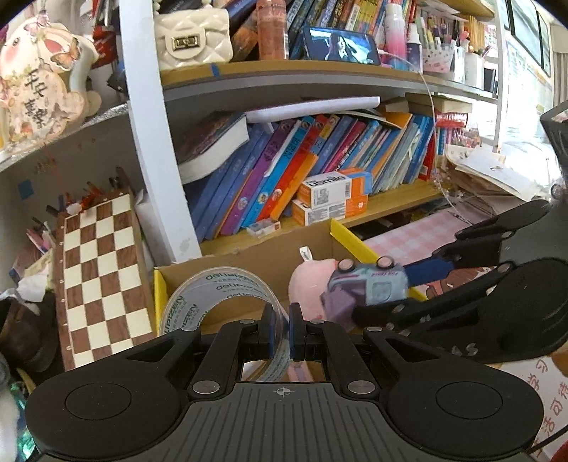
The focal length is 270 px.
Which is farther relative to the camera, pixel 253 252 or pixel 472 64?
pixel 472 64

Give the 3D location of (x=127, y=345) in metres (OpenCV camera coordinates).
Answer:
(-0.185, 0.118, 0.257)

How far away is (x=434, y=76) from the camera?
0.413 m

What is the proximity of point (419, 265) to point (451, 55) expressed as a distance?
0.539m

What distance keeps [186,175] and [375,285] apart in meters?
0.296

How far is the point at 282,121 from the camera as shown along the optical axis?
16.59 inches

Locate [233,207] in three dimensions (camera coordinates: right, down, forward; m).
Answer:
(-0.089, -0.067, 0.453)

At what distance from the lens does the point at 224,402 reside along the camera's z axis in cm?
5.3

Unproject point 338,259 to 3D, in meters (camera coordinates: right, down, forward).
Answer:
(0.072, 0.019, 0.353)

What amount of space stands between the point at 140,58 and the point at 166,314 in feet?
0.895

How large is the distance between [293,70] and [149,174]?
243 millimetres

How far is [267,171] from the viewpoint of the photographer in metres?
0.447

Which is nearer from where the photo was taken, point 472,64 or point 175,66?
point 175,66

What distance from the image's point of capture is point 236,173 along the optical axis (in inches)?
17.01

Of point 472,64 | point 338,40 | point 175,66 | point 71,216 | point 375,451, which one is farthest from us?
point 472,64

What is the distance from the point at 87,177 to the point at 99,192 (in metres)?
0.098

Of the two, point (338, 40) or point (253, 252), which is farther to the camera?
point (338, 40)

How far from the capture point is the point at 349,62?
367 mm

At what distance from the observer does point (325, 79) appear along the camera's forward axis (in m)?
0.443

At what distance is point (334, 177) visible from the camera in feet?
1.536

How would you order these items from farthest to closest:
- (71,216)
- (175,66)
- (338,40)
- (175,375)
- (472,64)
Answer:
(472,64) → (338,40) → (71,216) → (175,66) → (175,375)

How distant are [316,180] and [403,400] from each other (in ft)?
1.437

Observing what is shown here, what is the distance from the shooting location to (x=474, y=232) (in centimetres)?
15.3
